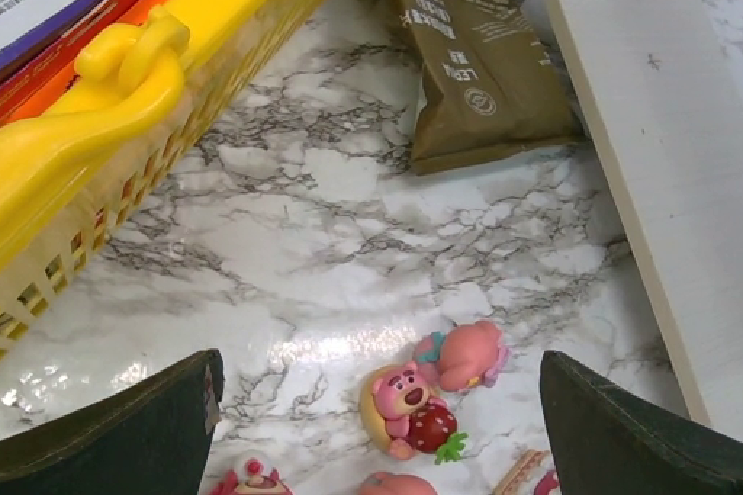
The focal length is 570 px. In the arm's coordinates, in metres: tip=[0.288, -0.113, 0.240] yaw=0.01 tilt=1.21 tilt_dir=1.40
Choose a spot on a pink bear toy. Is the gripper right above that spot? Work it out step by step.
Pink bear toy: at (462, 359)
Going straight down, the gripper lands at: (234, 422)
Error right in the picture ≈ 0.130 m
Error up in the picture ≈ 0.040 m
Picture right, in the arm's axes = (cos(yaw), sin(yaw)) = (cos(0.01), sin(0.01)) = (1.000, 0.010)
Picture up, in the arm's axes = (-sin(yaw), cos(yaw)) = (-0.010, 1.000)
Move = error right × picture right + error up × picture up = 0.130 × (1.000, 0.010) + 0.040 × (-0.010, 1.000) = (0.130, 0.041) m
New position = tip + move = (0.288, -0.113) + (0.130, 0.041) = (0.418, -0.072) m
Length of the move = √(0.130² + 0.041²) = 0.136 m
Lined up (within 0.02 m)? 0.136 ≥ 0.02, so no
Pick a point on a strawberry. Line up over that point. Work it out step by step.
Strawberry: at (433, 424)
Going straight down, the gripper lands at: (234, 422)
Error right in the picture ≈ 0.109 m
Error up in the picture ≈ -0.002 m
Picture right, in the arm's axes = (cos(yaw), sin(yaw)) = (cos(0.01), sin(0.01)) = (1.000, 0.010)
Picture up, in the arm's axes = (-sin(yaw), cos(yaw)) = (-0.010, 1.000)
Move = error right × picture right + error up × picture up = 0.109 × (1.000, 0.010) + (-0.002) × (-0.010, 1.000) = (0.109, -0.001) m
New position = tip + move = (0.288, -0.113) + (0.109, -0.001) = (0.397, -0.114) m
Length of the move = √(0.109² + (-0.001)²) = 0.109 m
Already lined up (within 0.02 m)? 0.109 ≥ 0.02, so no
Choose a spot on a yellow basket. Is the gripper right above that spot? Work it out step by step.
Yellow basket: at (37, 199)
Going straight down, the gripper lands at: (234, 422)
Error right in the picture ≈ -0.081 m
Error up in the picture ≈ 0.026 m
Picture right, in the arm's axes = (cos(yaw), sin(yaw)) = (cos(0.01), sin(0.01)) = (1.000, 0.010)
Picture up, in the arm's axes = (-sin(yaw), cos(yaw)) = (-0.010, 1.000)
Move = error right × picture right + error up × picture up = -0.081 × (1.000, 0.010) + 0.026 × (-0.010, 1.000) = (-0.081, 0.025) m
New position = tip + move = (0.288, -0.113) + (-0.081, 0.025) = (0.207, -0.088) m
Length of the move = √((-0.081)² + 0.025²) = 0.085 m
Lined up (within 0.02 m)? 0.085 ≥ 0.02, so no
